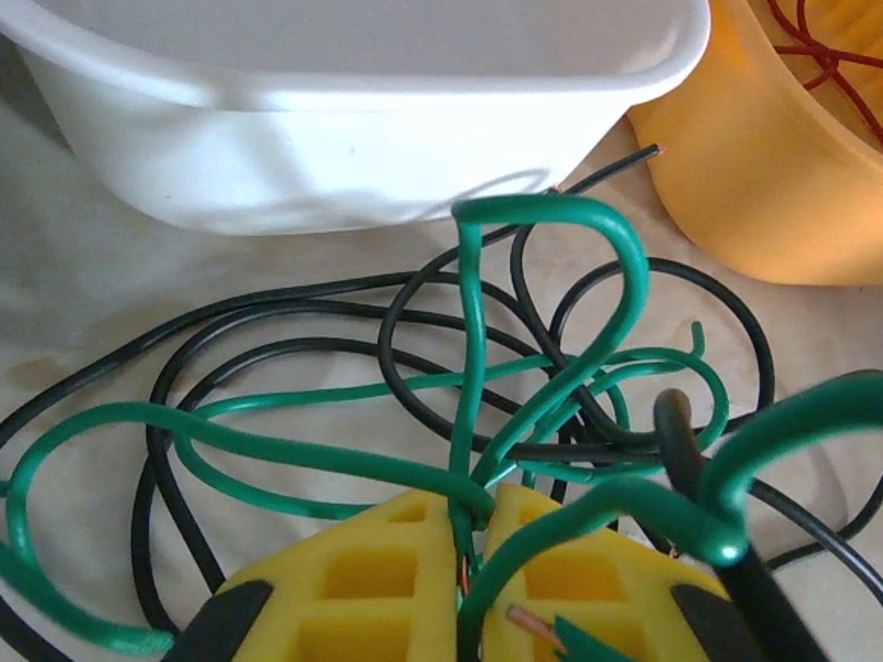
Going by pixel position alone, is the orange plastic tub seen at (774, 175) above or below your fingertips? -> In the image, the orange plastic tub seen at (774, 175) is above the fingertips.
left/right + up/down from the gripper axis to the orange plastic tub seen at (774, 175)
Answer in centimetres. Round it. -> It's 8 centimetres right and 3 centimetres up in the gripper's frame.
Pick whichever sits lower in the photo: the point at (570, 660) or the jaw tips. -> In the photo, the point at (570, 660) appears lower than the jaw tips.
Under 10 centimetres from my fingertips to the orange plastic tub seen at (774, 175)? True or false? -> false
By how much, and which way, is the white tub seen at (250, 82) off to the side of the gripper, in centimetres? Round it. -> 3 centimetres left, more or less.
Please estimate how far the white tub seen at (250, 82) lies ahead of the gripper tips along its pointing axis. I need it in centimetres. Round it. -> Estimated 3 centimetres.
